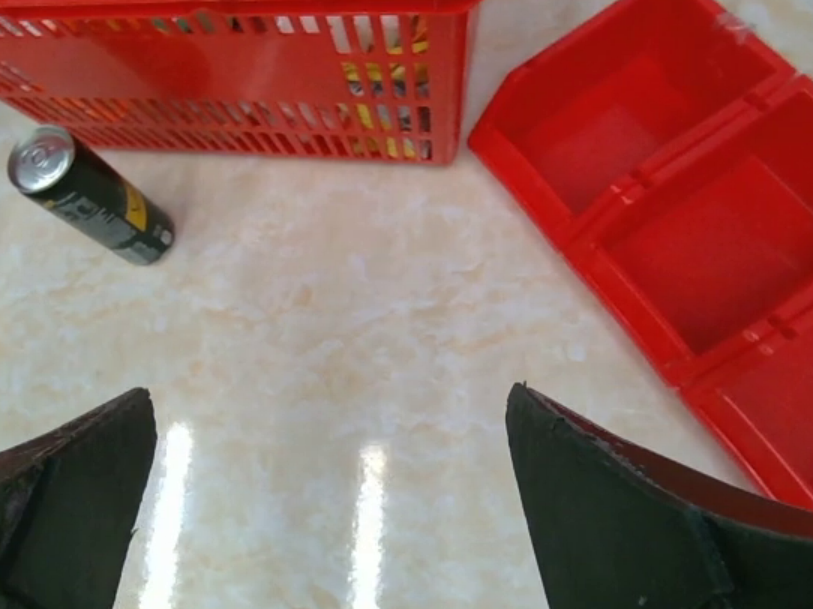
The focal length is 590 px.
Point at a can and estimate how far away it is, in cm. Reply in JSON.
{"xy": [51, 167], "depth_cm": 40.5}
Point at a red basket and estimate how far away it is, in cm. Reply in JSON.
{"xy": [267, 59], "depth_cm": 36.5}
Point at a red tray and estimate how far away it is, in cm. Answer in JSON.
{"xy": [692, 264], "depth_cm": 43.2}
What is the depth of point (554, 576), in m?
0.118
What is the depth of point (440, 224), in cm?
48.7
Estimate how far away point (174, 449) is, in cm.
49.3
